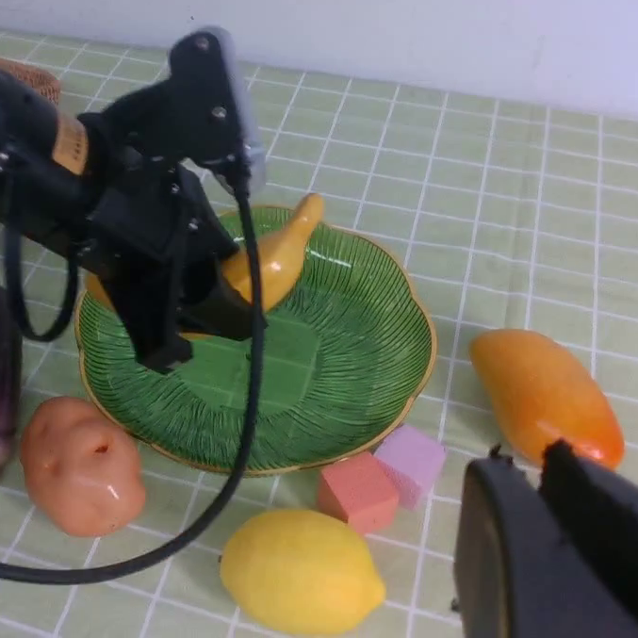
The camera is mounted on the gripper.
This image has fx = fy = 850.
Operator: In the camera's view, which way would the lumpy tan-orange toy potato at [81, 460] need to slide to line up with the lemon: left or right?
Robot: Right.
Operator: With a dark bar growing down from the image's top, would the lumpy tan-orange toy potato stay uncovered longer than the lemon?
Robot: No.
Operator: If the camera panned left, would the lumpy tan-orange toy potato's distance from the centre of the view grow?
Robot: No.
